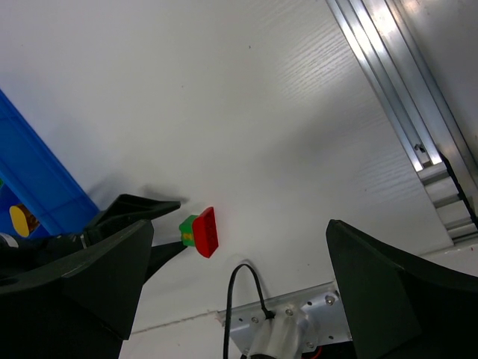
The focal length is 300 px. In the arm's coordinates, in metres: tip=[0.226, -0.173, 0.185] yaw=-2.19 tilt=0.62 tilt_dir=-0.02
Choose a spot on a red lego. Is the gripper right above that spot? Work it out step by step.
Red lego: at (206, 232)
Spot straight below the gripper: (308, 142)
Offset right in the image ≈ -0.120 m
Offset up in the image ≈ -0.124 m
Image right, in the arm's axes = (cos(yaw), sin(yaw)) = (cos(-2.19), sin(-2.19)) = (-0.580, -0.814)
Image up, in the arm's axes = (-sin(yaw), cos(yaw)) = (0.814, -0.580)
Move = offset right × image right + offset up × image up = -0.120 × (-0.580, -0.814) + (-0.124) × (0.814, -0.580) = (-0.031, 0.170) m
Target = tip + move = (0.226, -0.173) + (-0.031, 0.170) = (0.195, -0.003) m
Distance to move = √((-0.031)² + 0.170²) = 0.173 m
Lined up (within 0.02 m)? 0.173 ≥ 0.02, so no
